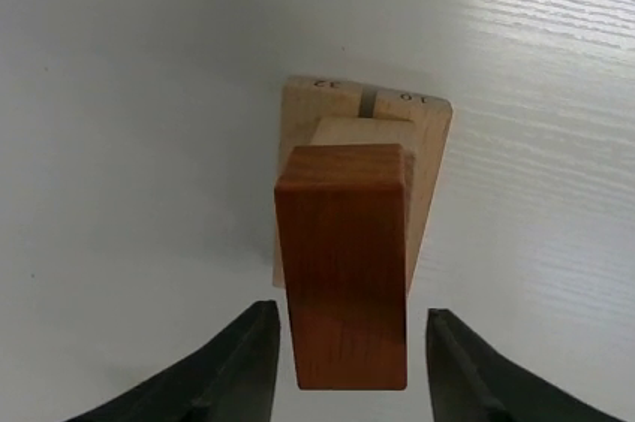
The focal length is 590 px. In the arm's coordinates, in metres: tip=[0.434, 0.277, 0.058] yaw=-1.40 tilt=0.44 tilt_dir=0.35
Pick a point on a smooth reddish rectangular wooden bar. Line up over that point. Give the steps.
Smooth reddish rectangular wooden bar: at (339, 193)
Spot straight below the gripper: (347, 317)
Offset right in the image ≈ -0.001 m
Offset up in the image ≈ 0.035 m
Image right, in the arm's axes = (cos(yaw), sin(yaw)) = (cos(-1.40), sin(-1.40)) = (0.170, -0.985)
Image up, in the arm's axes = (-sin(yaw), cos(yaw)) = (0.985, 0.170)
Move = offset right × image right + offset up × image up = -0.001 × (0.170, -0.985) + 0.035 × (0.985, 0.170) = (0.034, 0.007) m
New position = tip + move = (0.434, 0.277) + (0.034, 0.007) = (0.468, 0.284) m
Distance to move = √(0.034² + 0.007²) = 0.035 m
Lined up to begin with (within 0.02 m)? 0.035 ≥ 0.02, so no
